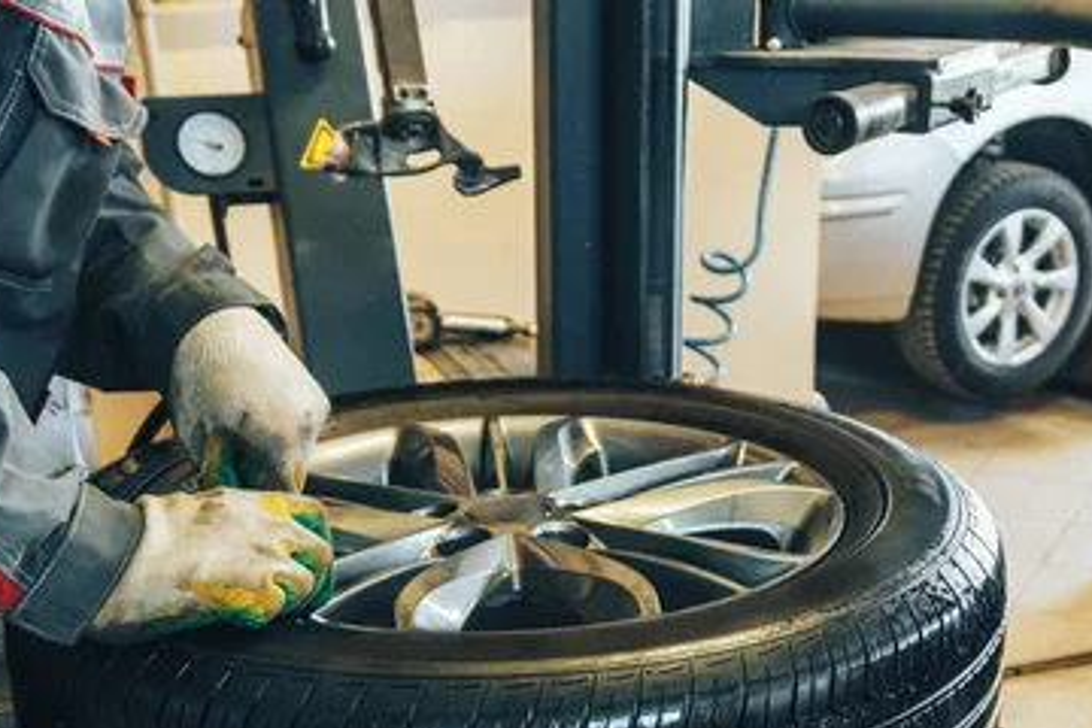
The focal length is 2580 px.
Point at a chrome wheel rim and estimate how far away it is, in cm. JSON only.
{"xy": [556, 520], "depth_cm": 212.6}
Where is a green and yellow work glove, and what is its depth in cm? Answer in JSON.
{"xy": [219, 565], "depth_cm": 187.1}
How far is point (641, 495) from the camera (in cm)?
216.3
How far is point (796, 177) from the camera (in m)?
3.979
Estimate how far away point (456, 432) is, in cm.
225.7
